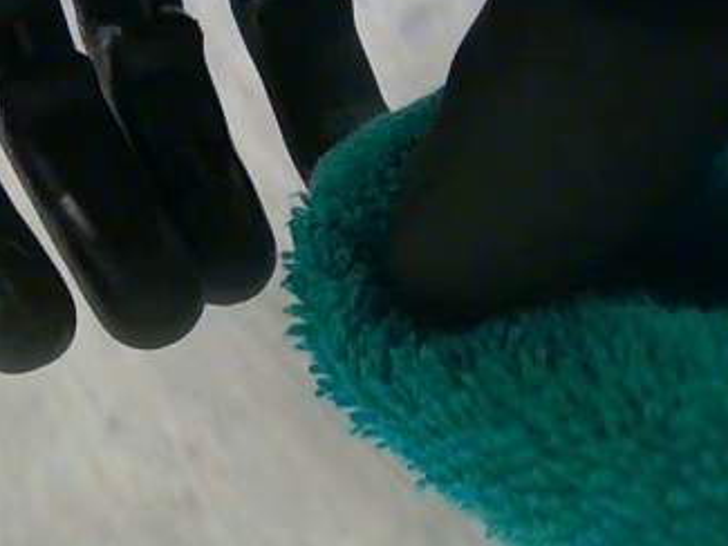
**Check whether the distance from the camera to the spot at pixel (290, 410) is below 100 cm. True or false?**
true

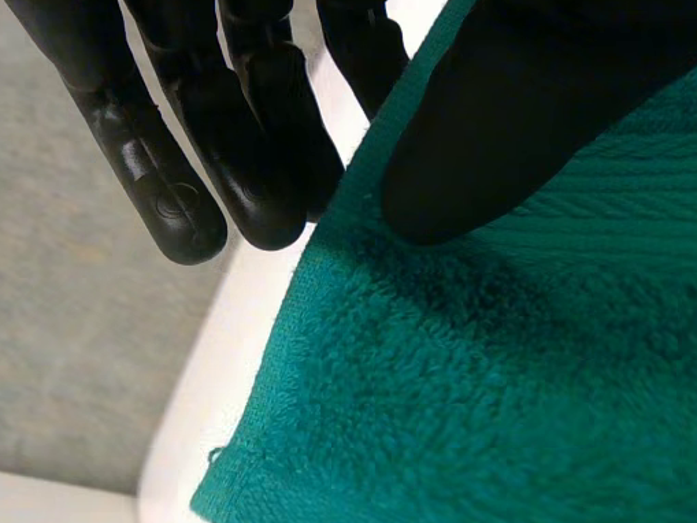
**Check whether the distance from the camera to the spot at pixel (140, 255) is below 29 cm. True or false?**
false

